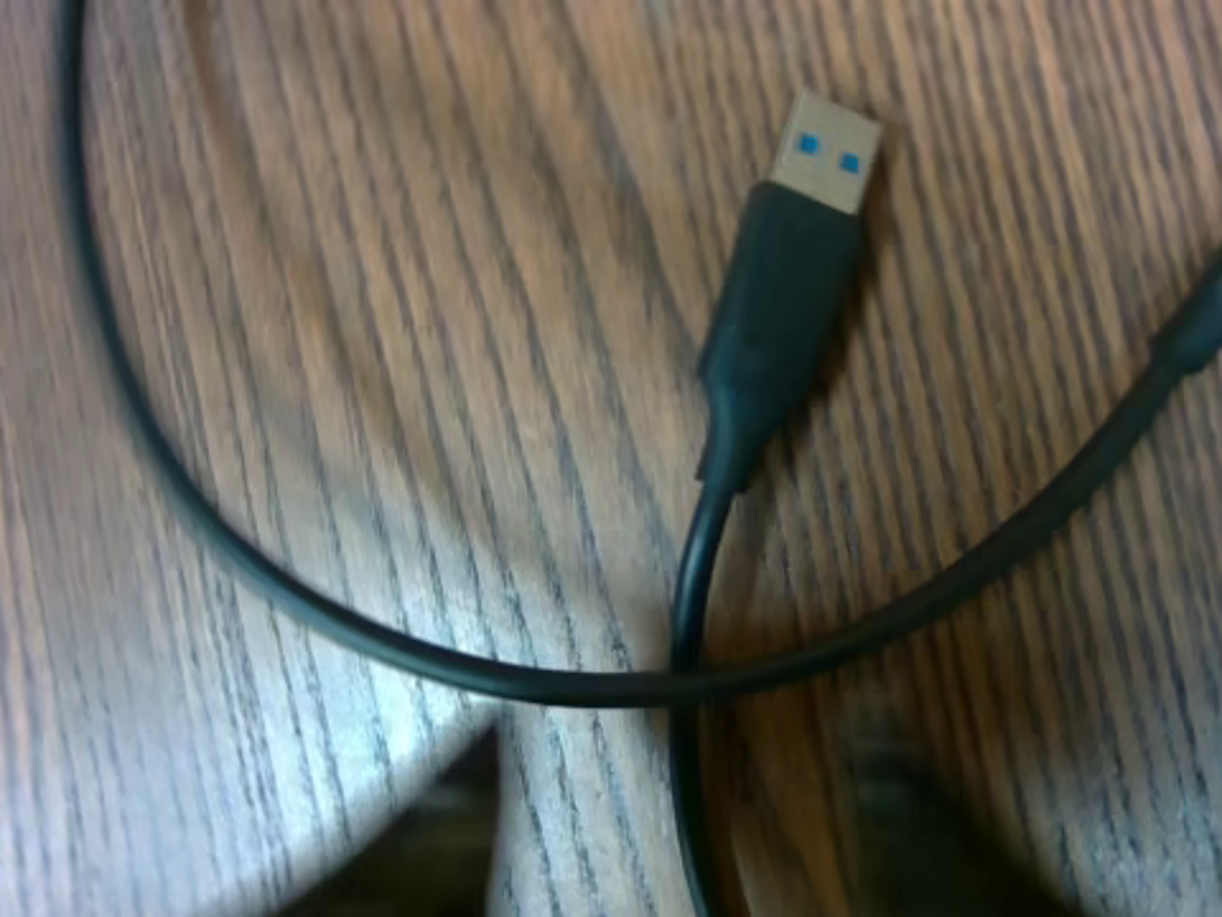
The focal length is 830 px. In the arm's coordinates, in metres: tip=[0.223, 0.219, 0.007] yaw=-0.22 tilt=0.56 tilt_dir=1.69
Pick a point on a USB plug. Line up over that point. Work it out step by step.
USB plug: at (800, 240)
Going straight down, the gripper lands at: (714, 721)
Error right in the picture ≈ 0.012 m
Error up in the picture ≈ 0.061 m
Picture right, in the arm's axes = (cos(yaw), sin(yaw)) = (cos(-0.22), sin(-0.22)) = (0.976, -0.218)
Picture up, in the arm's axes = (-sin(yaw), cos(yaw)) = (0.218, 0.976)
Move = error right × picture right + error up × picture up = 0.012 × (0.976, -0.218) + 0.061 × (0.218, 0.976) = (0.025, 0.057) m
Goal = tip + move = (0.223, 0.219) + (0.025, 0.057) = (0.248, 0.276) m
Distance to move = √(0.025² + 0.057²) = 0.062 m
Lined up to begin with (within 0.02 m)? 0.062 ≥ 0.02, so no
